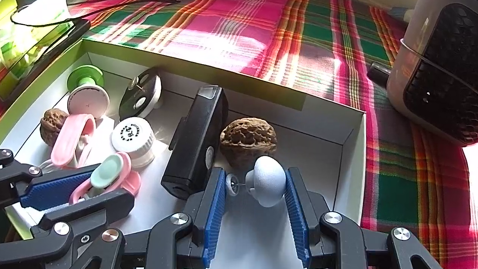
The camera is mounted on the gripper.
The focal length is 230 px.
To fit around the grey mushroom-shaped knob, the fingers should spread 0.020 metres.
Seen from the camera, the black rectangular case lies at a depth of 0.112 metres.
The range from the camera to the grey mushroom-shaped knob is 0.103 metres.
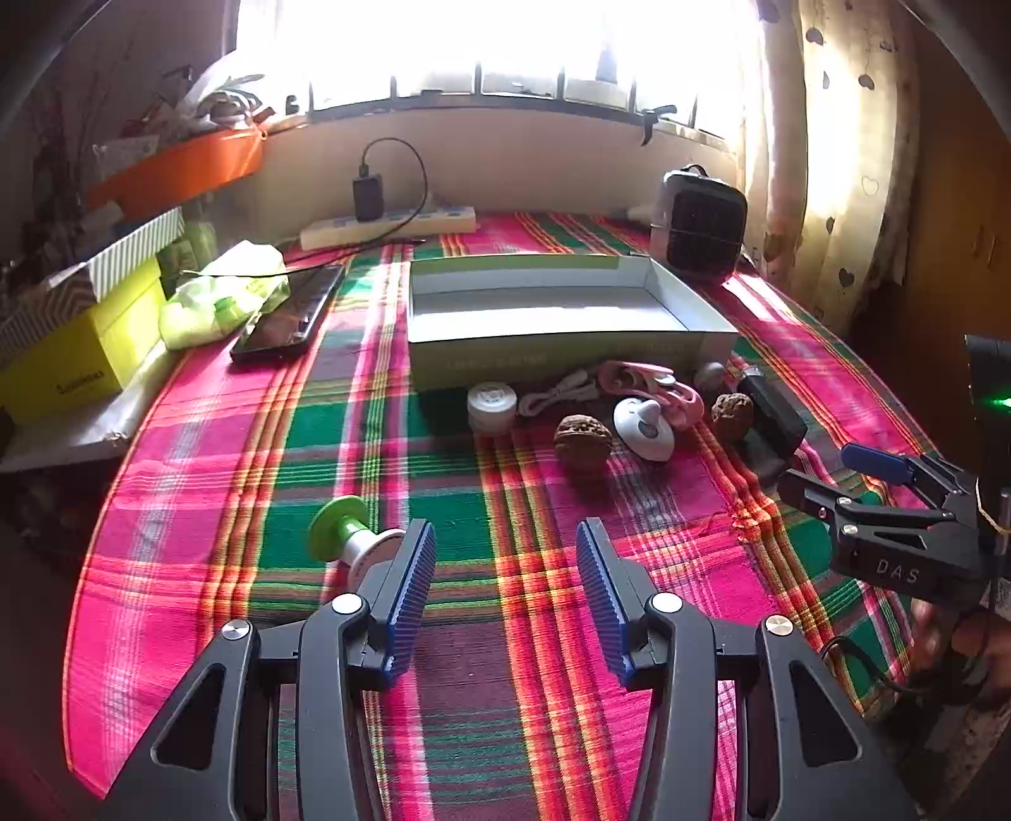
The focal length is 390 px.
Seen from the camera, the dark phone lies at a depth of 0.298 metres.
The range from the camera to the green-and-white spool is 0.137 metres.
